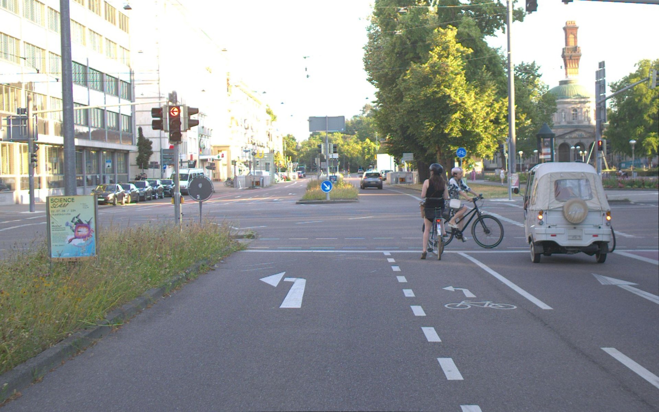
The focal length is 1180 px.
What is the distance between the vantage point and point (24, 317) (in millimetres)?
10230

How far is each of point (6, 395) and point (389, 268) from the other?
11987 millimetres

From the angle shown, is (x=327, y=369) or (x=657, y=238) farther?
(x=657, y=238)

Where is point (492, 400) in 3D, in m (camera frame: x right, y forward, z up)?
(1.13, 8.07, -1.35)

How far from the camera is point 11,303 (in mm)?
10571

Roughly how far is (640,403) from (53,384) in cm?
413

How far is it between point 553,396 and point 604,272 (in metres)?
10.9

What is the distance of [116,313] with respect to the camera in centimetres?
1180

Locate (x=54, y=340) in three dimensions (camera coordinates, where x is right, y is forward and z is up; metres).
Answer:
(-2.23, 9.60, -1.12)

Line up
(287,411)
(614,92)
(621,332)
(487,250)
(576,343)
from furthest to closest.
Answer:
(614,92) > (487,250) > (621,332) > (576,343) > (287,411)

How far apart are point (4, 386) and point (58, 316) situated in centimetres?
239

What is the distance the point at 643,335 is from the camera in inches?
447

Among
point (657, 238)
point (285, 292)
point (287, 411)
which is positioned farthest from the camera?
point (657, 238)

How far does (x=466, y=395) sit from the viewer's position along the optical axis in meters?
8.24

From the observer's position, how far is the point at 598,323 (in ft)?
40.1

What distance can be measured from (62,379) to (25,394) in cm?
64

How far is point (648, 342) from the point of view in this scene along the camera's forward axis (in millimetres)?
10866

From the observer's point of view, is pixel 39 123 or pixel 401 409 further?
pixel 39 123

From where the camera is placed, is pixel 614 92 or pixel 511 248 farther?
pixel 614 92

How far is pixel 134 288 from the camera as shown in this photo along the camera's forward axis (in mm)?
13061

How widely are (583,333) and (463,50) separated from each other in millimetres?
68003

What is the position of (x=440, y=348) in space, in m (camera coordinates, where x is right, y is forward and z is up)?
(1.00, 10.40, -1.29)

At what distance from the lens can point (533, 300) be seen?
1442cm
